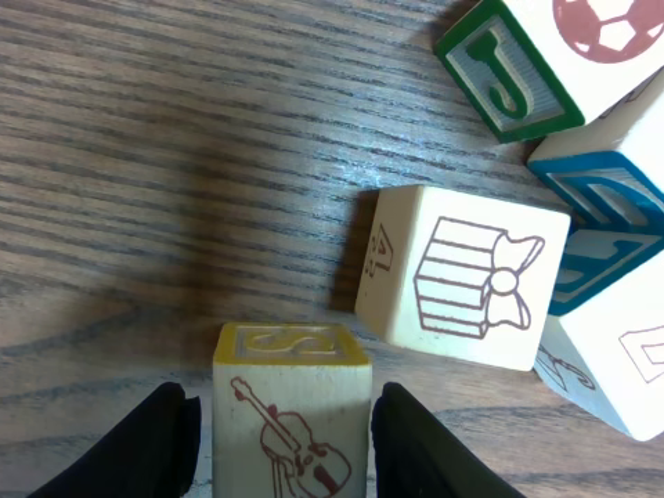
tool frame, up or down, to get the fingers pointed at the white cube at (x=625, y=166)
up
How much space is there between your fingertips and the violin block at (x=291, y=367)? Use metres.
0.019
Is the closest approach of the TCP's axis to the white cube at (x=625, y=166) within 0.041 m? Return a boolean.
False
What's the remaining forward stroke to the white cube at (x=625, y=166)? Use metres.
0.010
